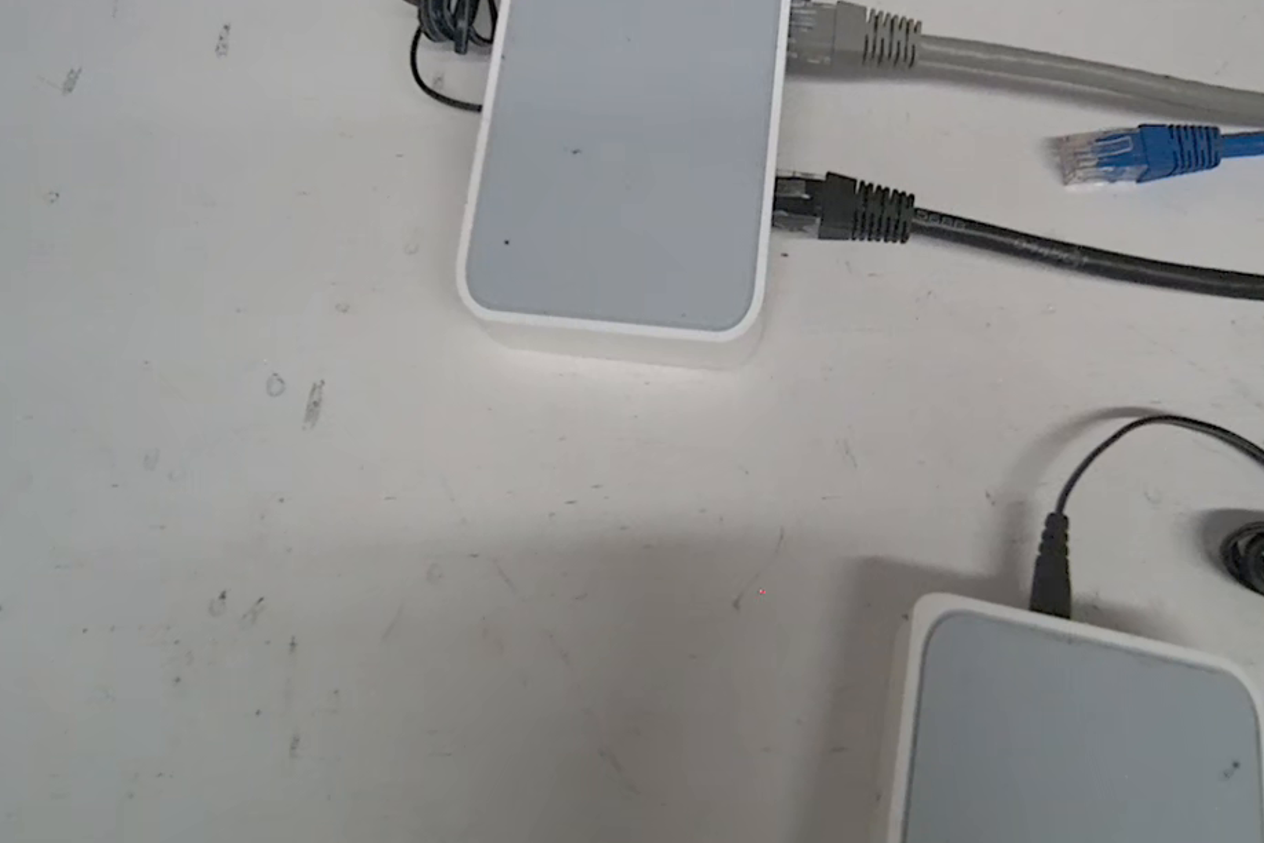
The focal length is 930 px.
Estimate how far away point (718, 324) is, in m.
0.206
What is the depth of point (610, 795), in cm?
18.3
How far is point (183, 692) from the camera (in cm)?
18.7
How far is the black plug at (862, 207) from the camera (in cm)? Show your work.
True size ≈ 3.4 cm
Edge pixels: (776, 204), (916, 210)
Size in the image = sqrt((916 - 776)^2 + (210 - 204)^2) = 140 px
Distance from the camera = focal length * true size / size in the image = 930 * 3.4 / 140 = 22.6 cm
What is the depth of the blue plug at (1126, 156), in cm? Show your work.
True size ≈ 4.5 cm
Edge pixels: (1056, 166), (1221, 143)
Size in the image = sqrt((1221 - 1056)^2 + (166 - 143)^2) = 167 px
Distance from the camera = focal length * true size / size in the image = 930 * 4.5 / 167 = 25.1 cm
